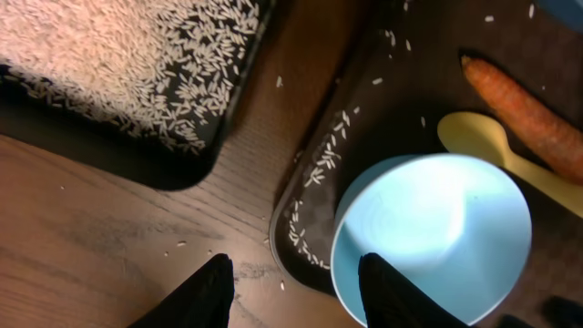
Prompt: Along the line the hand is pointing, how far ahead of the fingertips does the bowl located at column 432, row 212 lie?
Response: ~4.1 inches

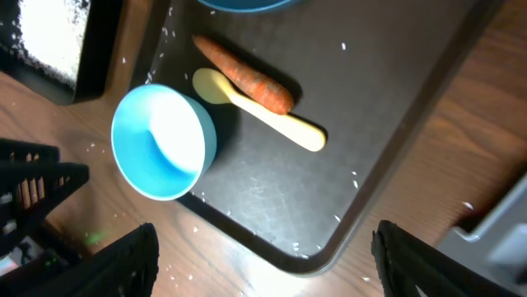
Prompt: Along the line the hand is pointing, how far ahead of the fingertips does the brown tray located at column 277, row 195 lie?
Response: ~6.5 inches

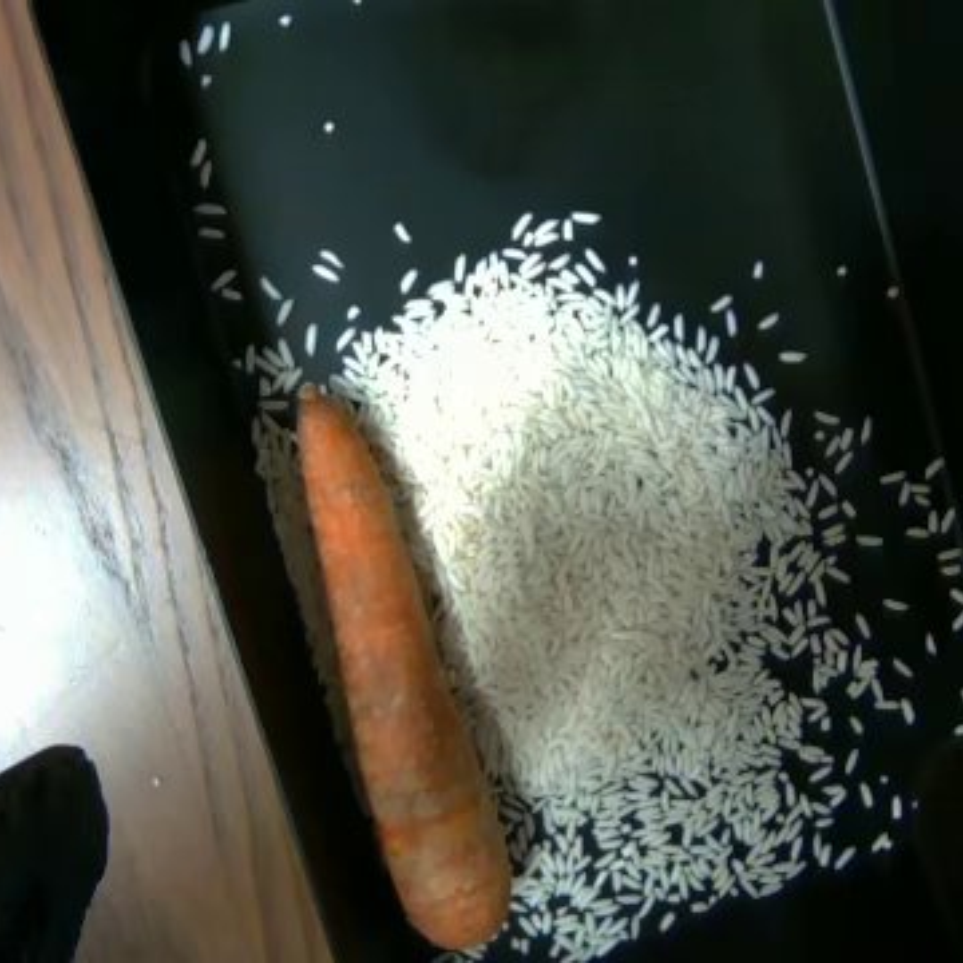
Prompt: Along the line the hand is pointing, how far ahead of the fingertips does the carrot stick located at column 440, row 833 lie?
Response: ~2.5 inches

